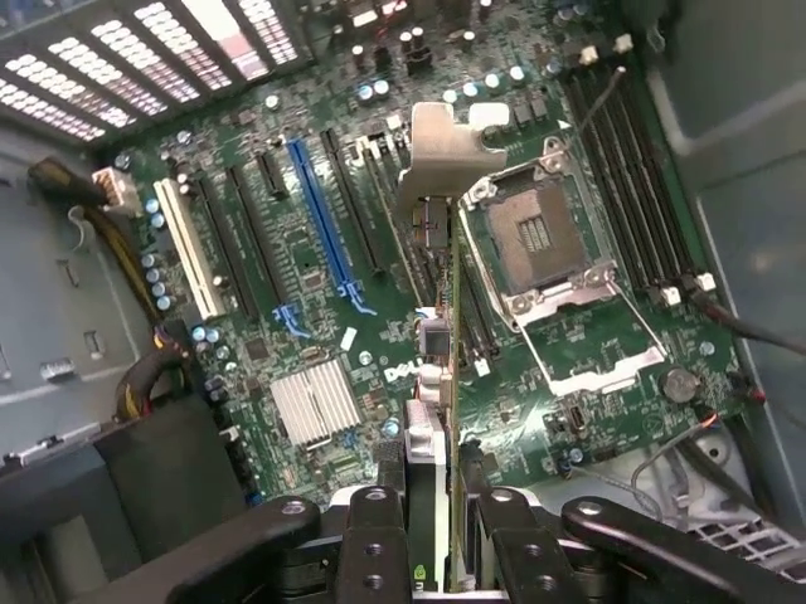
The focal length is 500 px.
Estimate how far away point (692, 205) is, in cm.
28.8
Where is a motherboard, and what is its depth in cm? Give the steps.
Position in the image: (309, 290)
Edge pixels: (185, 321), (674, 170)
Size in pixels = √((674 - 185)² + (321 - 170)²) = 512 px
Real size ≈ 30.8 cm
Distance = focal length · real size / size in pixels = 500 · 30.8 / 512 = 30.1 cm
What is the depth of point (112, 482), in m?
0.191
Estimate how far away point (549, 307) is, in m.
0.284
